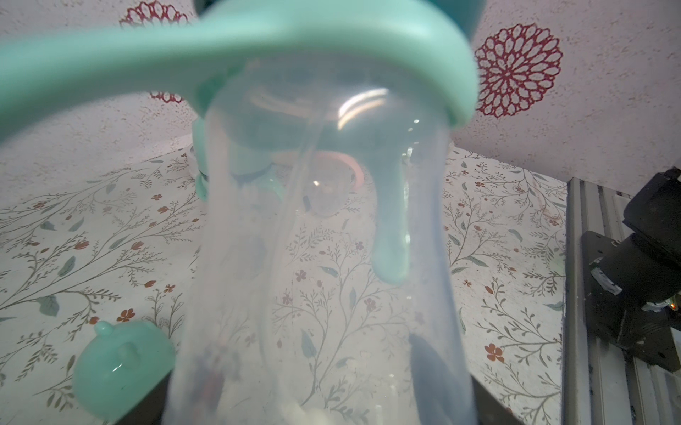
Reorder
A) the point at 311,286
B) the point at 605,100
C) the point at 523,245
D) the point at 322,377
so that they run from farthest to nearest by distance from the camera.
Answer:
the point at 605,100
the point at 523,245
the point at 311,286
the point at 322,377

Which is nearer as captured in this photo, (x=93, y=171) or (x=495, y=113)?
(x=93, y=171)

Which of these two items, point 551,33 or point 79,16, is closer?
point 79,16

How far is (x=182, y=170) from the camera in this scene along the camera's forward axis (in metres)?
0.47

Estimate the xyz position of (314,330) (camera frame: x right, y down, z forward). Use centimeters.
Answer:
(-1.1, 13.4, 28.2)

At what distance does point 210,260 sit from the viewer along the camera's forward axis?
320 mm

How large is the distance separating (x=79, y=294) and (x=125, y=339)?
0.14m

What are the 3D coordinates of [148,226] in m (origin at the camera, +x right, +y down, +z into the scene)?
(-0.266, 0.023, 0.363)

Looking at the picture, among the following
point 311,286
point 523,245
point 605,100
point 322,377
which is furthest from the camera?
point 605,100

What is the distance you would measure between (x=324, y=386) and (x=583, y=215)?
0.52 m

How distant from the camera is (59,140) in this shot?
426mm

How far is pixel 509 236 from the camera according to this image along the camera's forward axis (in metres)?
0.38

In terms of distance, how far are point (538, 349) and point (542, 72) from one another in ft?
1.69

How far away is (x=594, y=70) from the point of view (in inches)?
17.54

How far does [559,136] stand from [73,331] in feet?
2.82

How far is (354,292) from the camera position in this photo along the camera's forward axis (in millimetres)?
311

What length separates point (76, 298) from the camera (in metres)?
0.27

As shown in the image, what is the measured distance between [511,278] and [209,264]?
16.02 inches

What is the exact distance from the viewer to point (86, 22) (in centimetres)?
39.8

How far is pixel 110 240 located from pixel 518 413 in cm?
51.3

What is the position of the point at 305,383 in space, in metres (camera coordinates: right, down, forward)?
(-0.019, 0.169, 0.247)

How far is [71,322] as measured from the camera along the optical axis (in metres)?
0.25

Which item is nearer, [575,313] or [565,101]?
[575,313]
